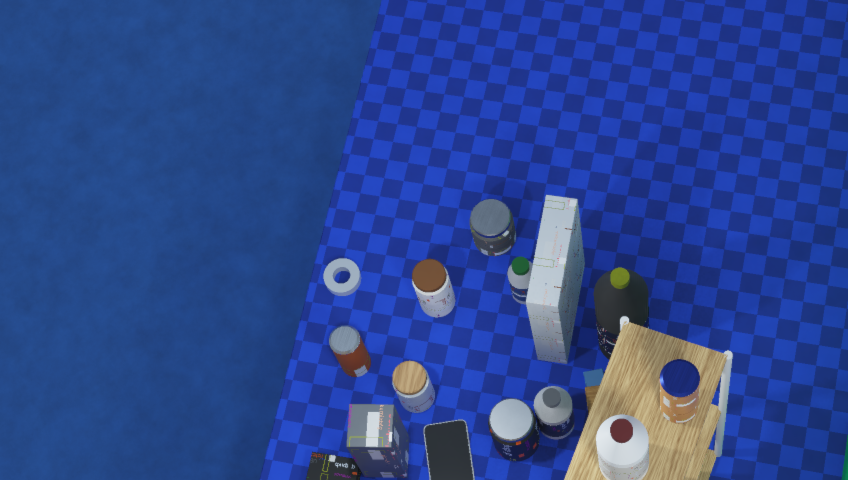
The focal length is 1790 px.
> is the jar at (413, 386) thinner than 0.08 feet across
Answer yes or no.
No.
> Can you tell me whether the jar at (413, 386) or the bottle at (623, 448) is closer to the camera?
The bottle.
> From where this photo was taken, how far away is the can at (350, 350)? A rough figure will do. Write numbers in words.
Ten feet.
